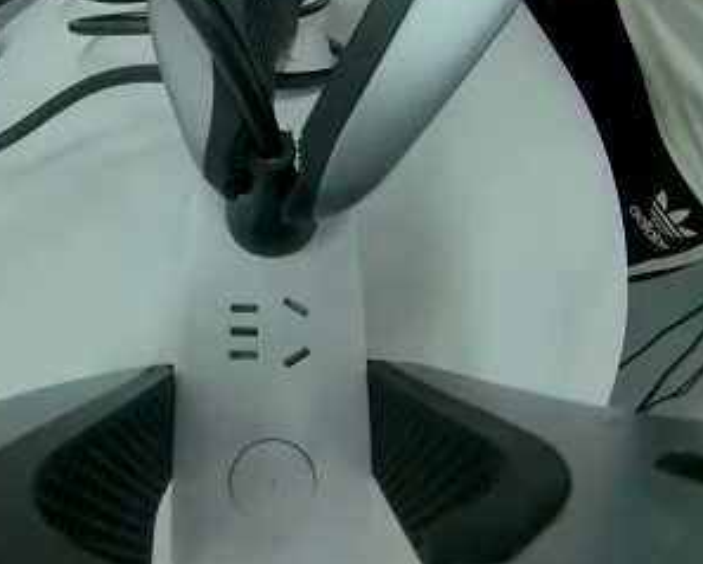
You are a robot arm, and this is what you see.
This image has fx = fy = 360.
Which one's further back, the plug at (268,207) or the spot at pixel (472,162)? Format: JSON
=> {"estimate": "spot at pixel (472,162)"}
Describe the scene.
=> A white power strip with slotted outlets and a round outline lies on a white table between dark gripper pads. Beyond it, another pair of grey and black jaws holds a dark piece with a cord. Someone in dark clothing with a sports logo stands at the right, near thin cables below the table.
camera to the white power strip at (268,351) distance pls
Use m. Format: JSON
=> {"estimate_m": 0.090}
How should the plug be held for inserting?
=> Firmly by its body, not the cord
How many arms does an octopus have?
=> An octopus has eight arms.
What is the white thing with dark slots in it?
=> A power strip
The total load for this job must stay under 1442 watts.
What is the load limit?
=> 1442 watts
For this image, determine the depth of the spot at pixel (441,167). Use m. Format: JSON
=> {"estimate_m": 0.163}
